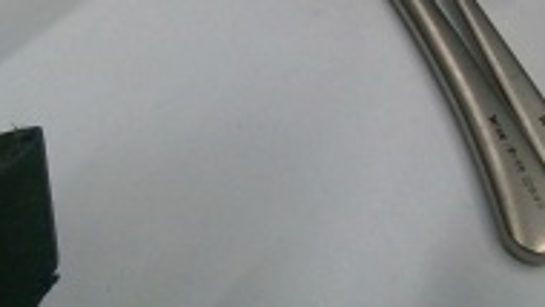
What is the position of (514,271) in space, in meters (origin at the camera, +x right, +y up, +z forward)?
(0.057, -0.027, 0.145)

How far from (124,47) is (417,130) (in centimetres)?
8.6

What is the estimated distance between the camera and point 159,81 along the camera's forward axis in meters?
0.172

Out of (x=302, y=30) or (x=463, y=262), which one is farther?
(x=302, y=30)

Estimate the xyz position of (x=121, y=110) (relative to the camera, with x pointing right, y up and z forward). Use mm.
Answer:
(-39, 12, 166)

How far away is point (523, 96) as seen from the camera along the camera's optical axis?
0.568 ft

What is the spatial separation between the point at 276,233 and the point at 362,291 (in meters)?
0.024

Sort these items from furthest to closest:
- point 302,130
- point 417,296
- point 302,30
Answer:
point 302,30 → point 302,130 → point 417,296

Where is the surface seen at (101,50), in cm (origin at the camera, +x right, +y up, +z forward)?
(-4.8, 3.0, 17.8)

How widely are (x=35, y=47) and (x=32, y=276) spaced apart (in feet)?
0.366

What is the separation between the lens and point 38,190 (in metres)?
0.081

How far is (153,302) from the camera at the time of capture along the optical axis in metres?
0.136

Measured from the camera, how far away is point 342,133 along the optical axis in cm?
16.6

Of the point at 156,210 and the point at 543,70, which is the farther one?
the point at 543,70

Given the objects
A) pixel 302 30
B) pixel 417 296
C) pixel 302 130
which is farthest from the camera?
pixel 302 30

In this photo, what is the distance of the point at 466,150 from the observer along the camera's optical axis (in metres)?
0.165

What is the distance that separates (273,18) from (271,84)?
27mm

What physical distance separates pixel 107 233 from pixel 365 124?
0.072m

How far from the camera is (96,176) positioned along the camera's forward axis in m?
0.153

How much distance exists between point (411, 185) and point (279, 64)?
52mm

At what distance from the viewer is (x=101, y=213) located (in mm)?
148

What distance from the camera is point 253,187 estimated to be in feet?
0.506
